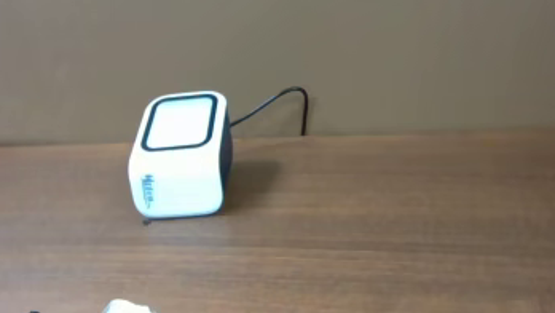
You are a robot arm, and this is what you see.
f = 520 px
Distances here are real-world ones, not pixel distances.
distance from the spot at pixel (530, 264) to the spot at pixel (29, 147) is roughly 25.9 in
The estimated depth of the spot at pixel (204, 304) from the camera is 15.4 in.
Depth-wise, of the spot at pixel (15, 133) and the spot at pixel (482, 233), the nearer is the spot at pixel (482, 233).
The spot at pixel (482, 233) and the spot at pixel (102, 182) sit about 16.4 in from each other.
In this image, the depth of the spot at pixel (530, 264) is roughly 14.8 in.
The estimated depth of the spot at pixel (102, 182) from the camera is 23.9 in.
